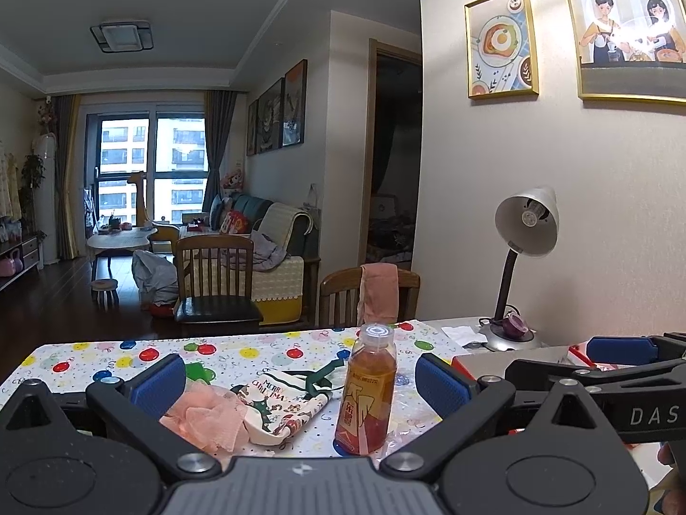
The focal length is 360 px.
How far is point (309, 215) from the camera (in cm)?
226.4
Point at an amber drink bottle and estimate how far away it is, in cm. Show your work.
Position in the image: (369, 392)
Opposite edges: (343, 386), (393, 394)
Size in the image = √((393 - 343)² + (394 - 386)²) = 51 px
True size ≈ 6.4 cm
Depth = focal length · true size / size in the image = 360 · 6.4 / 51 = 45.2 cm
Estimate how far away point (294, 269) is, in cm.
217.1
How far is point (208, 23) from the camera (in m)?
2.55
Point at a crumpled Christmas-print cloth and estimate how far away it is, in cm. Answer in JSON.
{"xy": [288, 399], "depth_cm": 54.3}
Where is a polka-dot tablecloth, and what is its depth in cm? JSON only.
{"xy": [228, 352], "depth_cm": 71.0}
